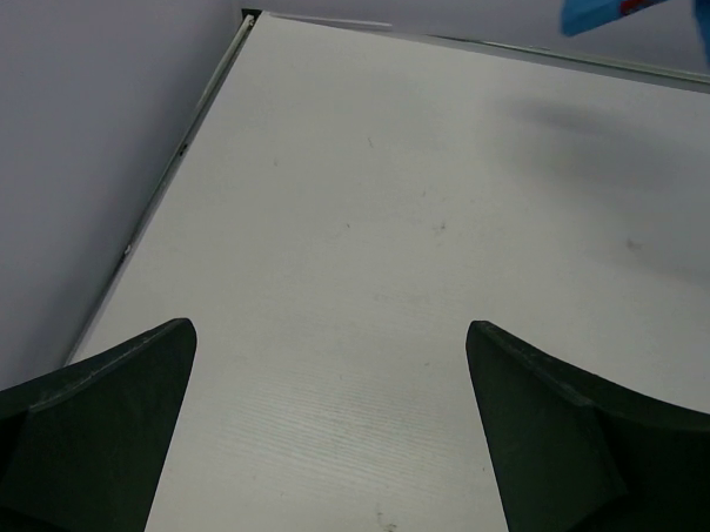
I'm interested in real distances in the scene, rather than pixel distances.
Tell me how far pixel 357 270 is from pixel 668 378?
28.1 centimetres

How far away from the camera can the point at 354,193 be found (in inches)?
18.76

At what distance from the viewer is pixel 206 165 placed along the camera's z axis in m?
0.49

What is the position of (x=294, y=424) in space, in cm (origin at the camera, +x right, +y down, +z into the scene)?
(-4.8, 12.7, 36.4)

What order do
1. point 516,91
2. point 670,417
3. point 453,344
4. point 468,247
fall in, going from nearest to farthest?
1. point 670,417
2. point 453,344
3. point 468,247
4. point 516,91

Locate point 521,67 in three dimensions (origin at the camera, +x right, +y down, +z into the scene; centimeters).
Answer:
(20.8, -24.9, 58.0)

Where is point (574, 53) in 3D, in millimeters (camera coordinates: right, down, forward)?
(291, -282, 614)

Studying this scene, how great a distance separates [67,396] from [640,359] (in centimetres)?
43.5

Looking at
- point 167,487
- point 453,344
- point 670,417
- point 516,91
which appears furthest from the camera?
point 516,91

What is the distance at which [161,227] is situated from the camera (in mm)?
454

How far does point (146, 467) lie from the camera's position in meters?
0.11

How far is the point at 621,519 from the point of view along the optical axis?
0.07 m

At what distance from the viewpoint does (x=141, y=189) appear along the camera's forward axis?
0.50 m

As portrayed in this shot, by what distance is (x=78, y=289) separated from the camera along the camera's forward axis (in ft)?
1.39

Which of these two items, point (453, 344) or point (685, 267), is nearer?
point (453, 344)

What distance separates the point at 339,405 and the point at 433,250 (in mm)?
170

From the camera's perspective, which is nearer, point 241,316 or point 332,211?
point 241,316

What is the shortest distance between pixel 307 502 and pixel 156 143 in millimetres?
403

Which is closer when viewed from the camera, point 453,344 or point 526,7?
point 453,344

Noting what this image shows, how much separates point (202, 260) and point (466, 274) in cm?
24.8

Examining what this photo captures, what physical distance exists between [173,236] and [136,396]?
1.208 ft

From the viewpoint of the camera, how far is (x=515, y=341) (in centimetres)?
11.9

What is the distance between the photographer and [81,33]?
37.4 cm
